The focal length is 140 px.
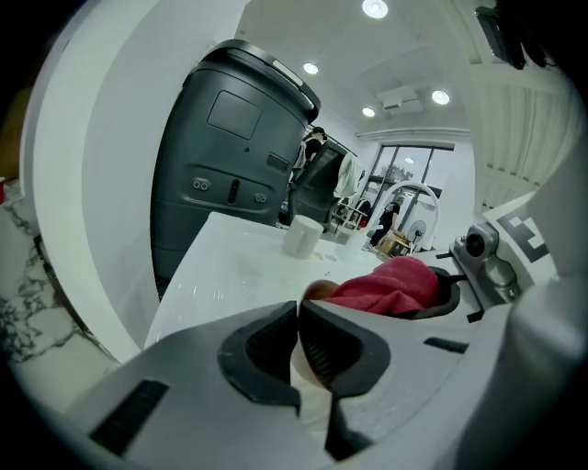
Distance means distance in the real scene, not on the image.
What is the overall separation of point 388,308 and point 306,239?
25.8 centimetres

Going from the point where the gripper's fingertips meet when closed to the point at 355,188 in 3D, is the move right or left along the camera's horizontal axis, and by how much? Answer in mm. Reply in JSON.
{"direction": "right", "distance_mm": 378}

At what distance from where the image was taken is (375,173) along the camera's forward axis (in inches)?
214.17

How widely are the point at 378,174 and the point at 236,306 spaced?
691.0 cm

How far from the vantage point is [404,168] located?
431.9cm

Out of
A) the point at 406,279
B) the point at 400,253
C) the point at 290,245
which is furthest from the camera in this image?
the point at 400,253

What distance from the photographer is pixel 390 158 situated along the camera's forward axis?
4.833 m

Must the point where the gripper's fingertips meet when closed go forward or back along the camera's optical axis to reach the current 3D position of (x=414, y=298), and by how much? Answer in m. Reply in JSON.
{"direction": "back", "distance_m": 0.032}

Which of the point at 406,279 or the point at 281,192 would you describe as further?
the point at 281,192

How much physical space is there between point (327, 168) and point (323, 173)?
0.045 meters

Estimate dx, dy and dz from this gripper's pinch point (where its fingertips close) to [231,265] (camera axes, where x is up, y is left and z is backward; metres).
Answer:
(0.000, 0.116, -0.110)

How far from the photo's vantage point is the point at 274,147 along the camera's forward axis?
0.490 m

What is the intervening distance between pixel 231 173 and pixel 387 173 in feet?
21.350

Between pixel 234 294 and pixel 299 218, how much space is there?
0.235 metres

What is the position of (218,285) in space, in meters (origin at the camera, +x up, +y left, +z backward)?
(-0.071, 0.105, -0.170)

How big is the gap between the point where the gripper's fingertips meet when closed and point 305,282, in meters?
0.186

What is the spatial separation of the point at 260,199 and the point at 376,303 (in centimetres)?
55.6

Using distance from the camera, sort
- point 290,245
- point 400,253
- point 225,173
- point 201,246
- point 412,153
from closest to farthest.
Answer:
1. point 201,246
2. point 290,245
3. point 225,173
4. point 400,253
5. point 412,153

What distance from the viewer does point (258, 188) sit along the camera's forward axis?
0.535 meters

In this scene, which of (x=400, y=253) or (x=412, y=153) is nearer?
(x=400, y=253)

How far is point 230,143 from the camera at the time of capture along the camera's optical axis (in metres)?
0.385

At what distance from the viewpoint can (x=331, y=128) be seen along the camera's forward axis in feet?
16.271

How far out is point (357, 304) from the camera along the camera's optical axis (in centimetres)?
9.0

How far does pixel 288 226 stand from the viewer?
96.4cm

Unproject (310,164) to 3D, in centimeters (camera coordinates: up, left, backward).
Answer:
(43.9, -10.0, -82.0)

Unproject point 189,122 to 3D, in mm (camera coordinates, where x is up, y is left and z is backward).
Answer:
(336, 316, -288)
